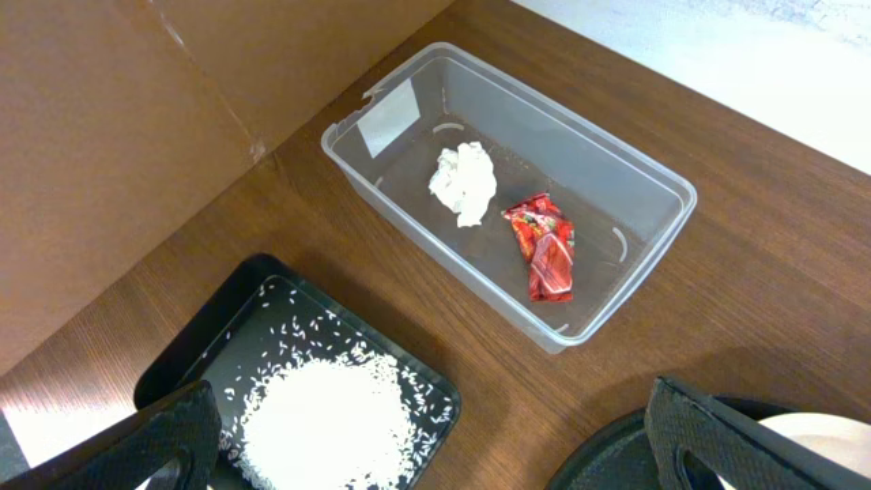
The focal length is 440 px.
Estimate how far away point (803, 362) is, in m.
0.394
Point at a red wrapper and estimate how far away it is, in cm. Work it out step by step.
Pixel: (542, 226)
Opposite edges: (531, 198), (564, 302)
Apparent size = √((564 - 531)² + (302 - 198)²) = 109 px
Actual size ≈ 11.2 cm
Depth = focal length × actual size / apparent size = 440 × 11.2 / 109 = 45.2 cm
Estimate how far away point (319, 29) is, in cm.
51.1
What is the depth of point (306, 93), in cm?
55.4
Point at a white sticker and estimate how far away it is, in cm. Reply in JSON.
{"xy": [395, 115], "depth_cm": 50.8}
